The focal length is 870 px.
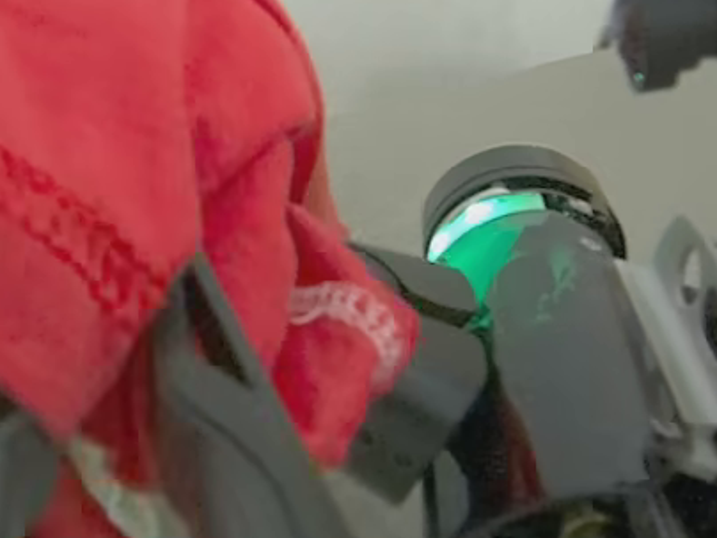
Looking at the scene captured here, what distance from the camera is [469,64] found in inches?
57.07

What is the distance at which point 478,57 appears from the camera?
145.7cm

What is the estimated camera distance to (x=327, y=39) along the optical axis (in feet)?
3.632

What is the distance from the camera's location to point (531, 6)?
1508 mm
